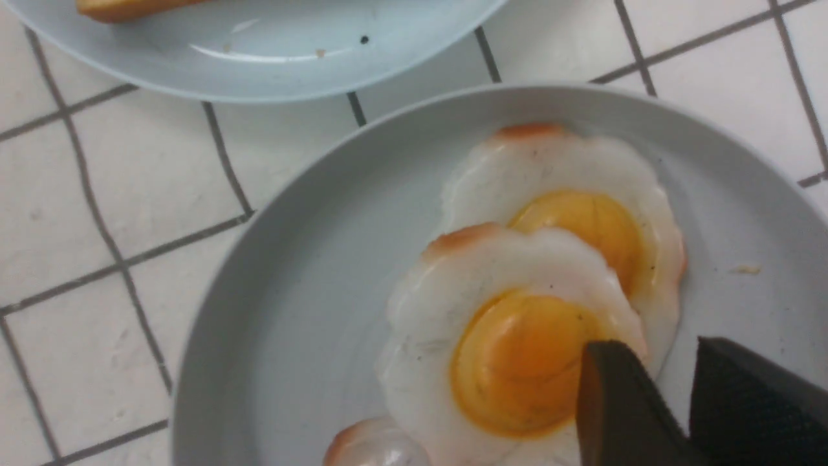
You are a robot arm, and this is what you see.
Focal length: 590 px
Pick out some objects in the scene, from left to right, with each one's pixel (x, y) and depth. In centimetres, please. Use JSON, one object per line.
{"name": "light blue plate", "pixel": [240, 51], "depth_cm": 16.8}
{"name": "gray plate", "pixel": [285, 342], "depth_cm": 17.1}
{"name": "fried egg", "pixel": [479, 364], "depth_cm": 15.2}
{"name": "fried egg", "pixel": [530, 178], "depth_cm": 16.1}

